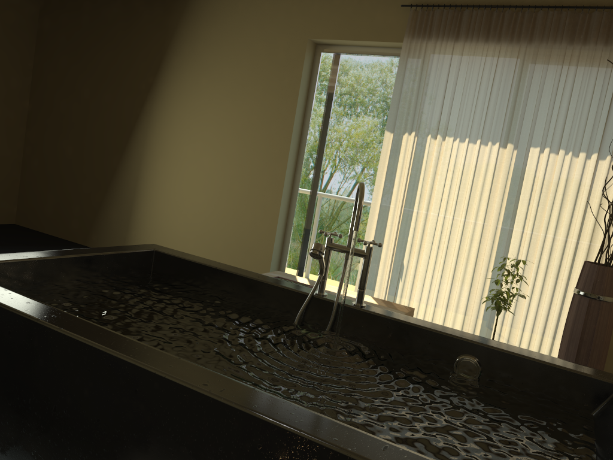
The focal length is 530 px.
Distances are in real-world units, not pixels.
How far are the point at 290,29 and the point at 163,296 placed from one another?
10.6ft

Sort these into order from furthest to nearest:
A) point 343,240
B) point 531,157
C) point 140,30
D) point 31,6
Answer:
point 31,6, point 140,30, point 343,240, point 531,157

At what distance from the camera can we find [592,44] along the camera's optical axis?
11.5 feet

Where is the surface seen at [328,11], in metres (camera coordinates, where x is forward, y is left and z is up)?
(4.43, -0.19, 1.76)

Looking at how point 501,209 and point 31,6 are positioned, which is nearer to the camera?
point 501,209

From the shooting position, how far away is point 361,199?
5.80 ft

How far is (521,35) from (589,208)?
50.7 inches

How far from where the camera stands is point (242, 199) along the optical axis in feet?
15.9

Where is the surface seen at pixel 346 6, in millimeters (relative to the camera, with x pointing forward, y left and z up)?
(4352, -331, 1762)

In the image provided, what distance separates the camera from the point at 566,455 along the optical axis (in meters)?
1.30

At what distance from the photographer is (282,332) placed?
1.90 meters

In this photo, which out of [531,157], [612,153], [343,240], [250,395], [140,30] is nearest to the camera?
[250,395]

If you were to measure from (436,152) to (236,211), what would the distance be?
1.89 metres

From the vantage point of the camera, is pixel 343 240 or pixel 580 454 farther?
pixel 343 240

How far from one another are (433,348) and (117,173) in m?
4.55

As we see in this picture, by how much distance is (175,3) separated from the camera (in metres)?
5.19

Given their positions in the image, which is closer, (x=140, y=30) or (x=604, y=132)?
(x=604, y=132)

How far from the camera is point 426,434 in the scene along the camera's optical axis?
4.23 feet

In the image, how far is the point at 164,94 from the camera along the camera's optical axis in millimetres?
5258

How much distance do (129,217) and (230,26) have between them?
218 centimetres

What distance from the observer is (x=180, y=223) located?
17.0 ft

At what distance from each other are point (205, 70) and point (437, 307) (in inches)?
119

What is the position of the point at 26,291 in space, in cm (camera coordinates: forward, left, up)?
(185, 98, -24)
